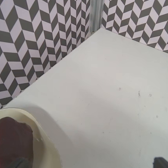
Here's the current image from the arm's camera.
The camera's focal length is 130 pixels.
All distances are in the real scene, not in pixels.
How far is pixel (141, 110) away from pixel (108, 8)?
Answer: 31.7 centimeters
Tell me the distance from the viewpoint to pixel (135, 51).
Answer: 41.9 centimeters
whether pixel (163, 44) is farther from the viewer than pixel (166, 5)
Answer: yes
